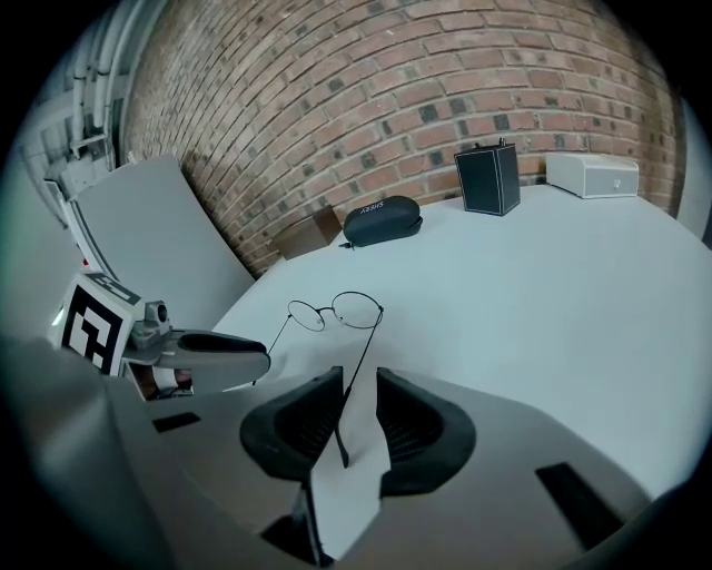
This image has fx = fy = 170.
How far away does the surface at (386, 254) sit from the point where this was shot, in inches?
It's 11.8 in away.
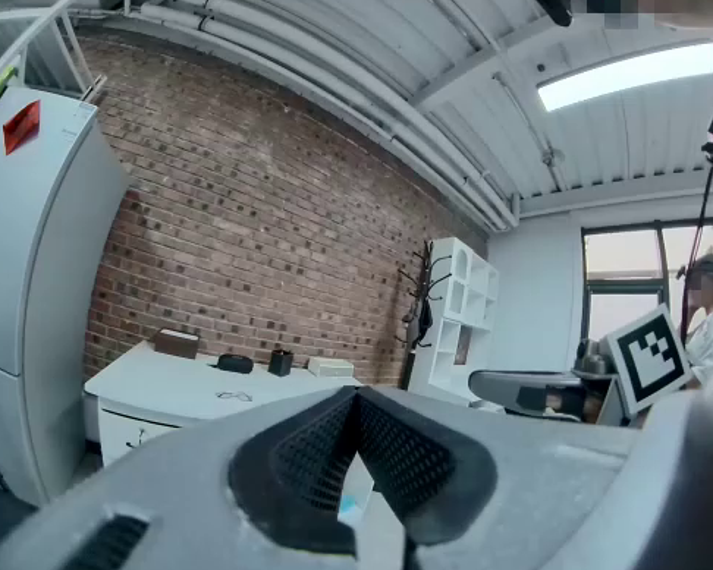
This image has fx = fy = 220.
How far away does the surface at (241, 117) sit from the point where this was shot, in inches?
It's 42.1 in away.
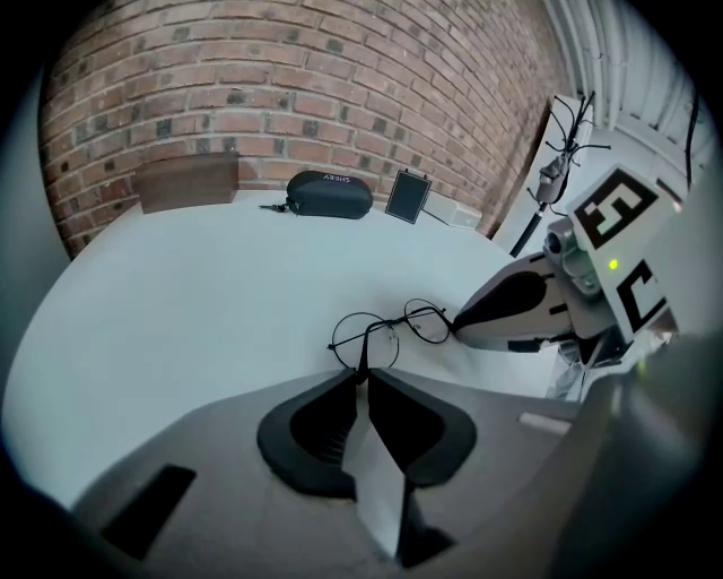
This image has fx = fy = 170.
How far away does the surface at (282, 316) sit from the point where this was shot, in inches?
It's 5.3 in away.
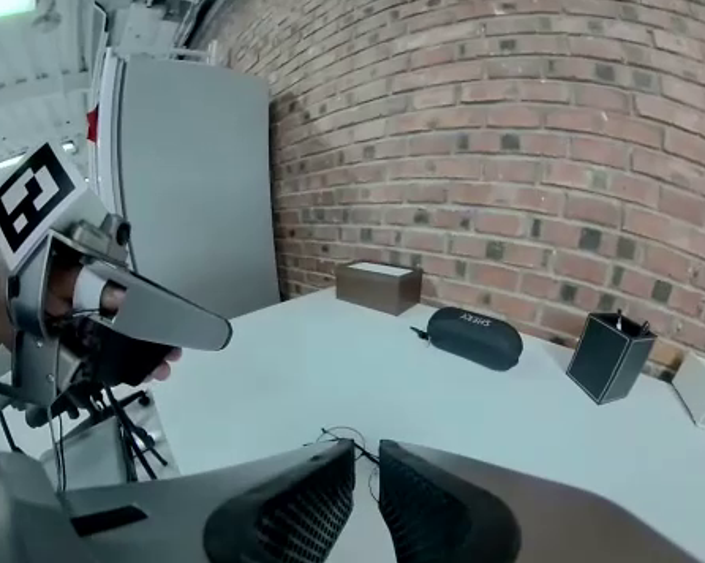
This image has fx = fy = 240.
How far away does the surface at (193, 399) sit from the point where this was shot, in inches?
It's 11.2 in away.
